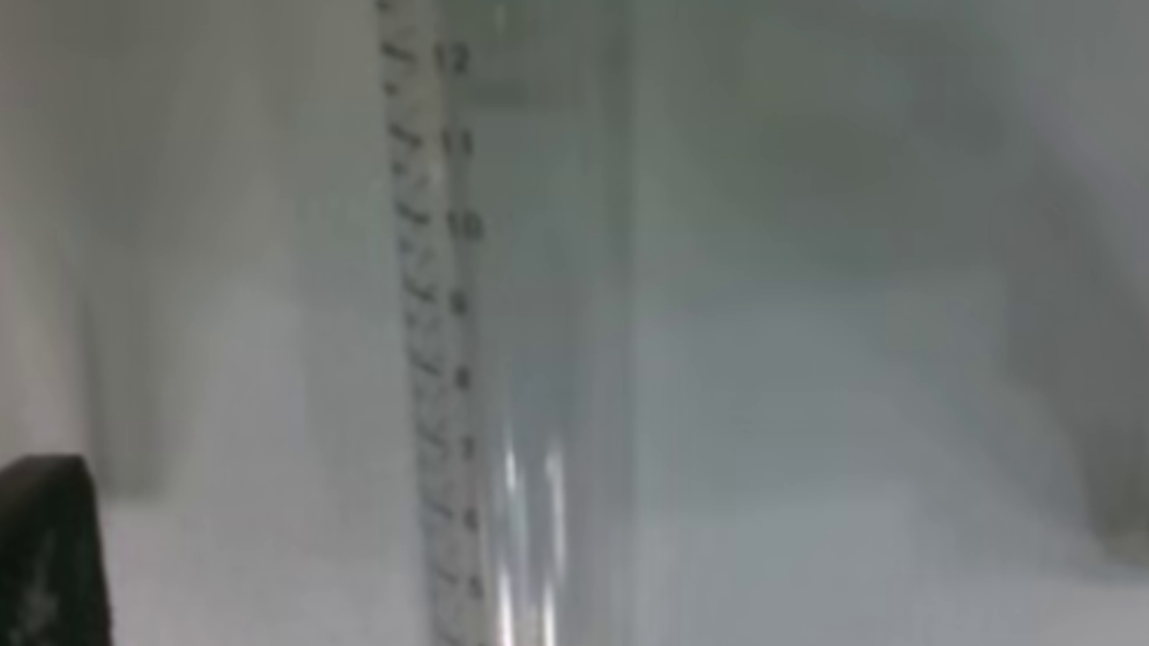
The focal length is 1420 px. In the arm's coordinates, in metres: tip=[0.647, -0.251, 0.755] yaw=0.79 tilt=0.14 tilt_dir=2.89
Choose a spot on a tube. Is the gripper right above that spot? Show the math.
Tube: pixel (506, 309)
Where the gripper would land: (623, 492)
Offset right in the image ≈ -0.011 m
Offset up in the image ≈ 0.018 m
Image right, in the arm's axes = (cos(yaw), sin(yaw)) = (cos(0.79), sin(0.79)) = (0.704, 0.710)
Image up, in the arm's axes = (-sin(yaw), cos(yaw)) = (-0.710, 0.704)
Move = offset right * image right + offset up * image up = -0.011 * (0.704, 0.710) + 0.018 * (-0.710, 0.704) = (-0.021, 0.005) m
New position = tip + move = (0.647, -0.251) + (-0.021, 0.005) = (0.626, -0.246) m
Length of the move = sqrt((-0.021)^2 + 0.005^2) = 0.022 m
Lined up (within 0.02 m)? 0.022 >= 0.02, so no
